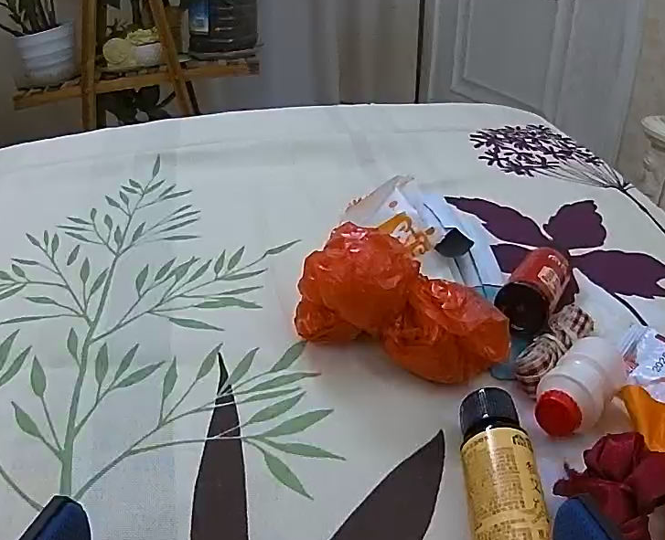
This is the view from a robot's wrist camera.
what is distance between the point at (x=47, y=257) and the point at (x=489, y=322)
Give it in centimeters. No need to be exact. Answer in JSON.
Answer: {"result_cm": 23}
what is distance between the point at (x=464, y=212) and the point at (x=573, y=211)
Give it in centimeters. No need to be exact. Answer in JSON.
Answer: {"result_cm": 7}
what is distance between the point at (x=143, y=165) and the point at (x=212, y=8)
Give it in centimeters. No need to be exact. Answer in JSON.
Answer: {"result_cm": 94}
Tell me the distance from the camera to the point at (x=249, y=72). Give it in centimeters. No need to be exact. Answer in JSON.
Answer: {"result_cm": 122}
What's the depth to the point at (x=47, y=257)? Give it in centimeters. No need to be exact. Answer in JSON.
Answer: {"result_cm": 28}
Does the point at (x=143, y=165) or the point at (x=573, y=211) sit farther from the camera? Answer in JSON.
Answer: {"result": "point at (x=143, y=165)"}
